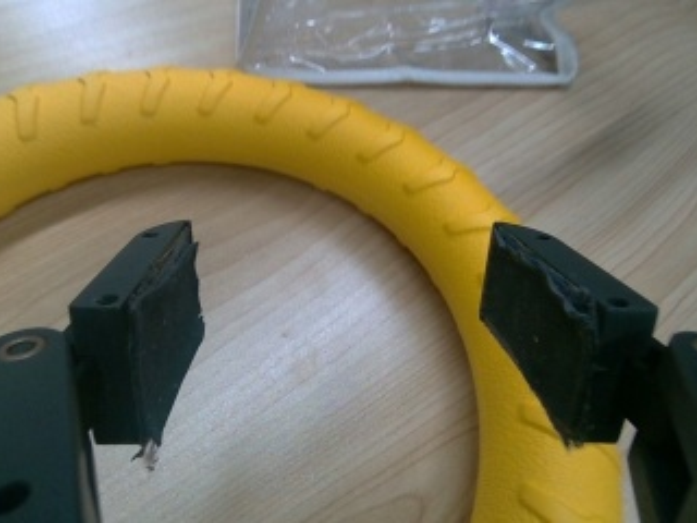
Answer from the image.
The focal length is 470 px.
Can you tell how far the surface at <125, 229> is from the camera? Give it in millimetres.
About 199 mm.
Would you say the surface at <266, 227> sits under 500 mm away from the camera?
Yes
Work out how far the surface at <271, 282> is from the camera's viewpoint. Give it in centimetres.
Somewhere near 20 cm.
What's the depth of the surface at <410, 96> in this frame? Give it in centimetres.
The camera is 27 cm from the surface at <410, 96>.
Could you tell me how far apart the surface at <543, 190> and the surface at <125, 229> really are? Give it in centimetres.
Roughly 21 cm.
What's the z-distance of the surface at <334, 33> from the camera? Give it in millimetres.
Its depth is about 292 mm.
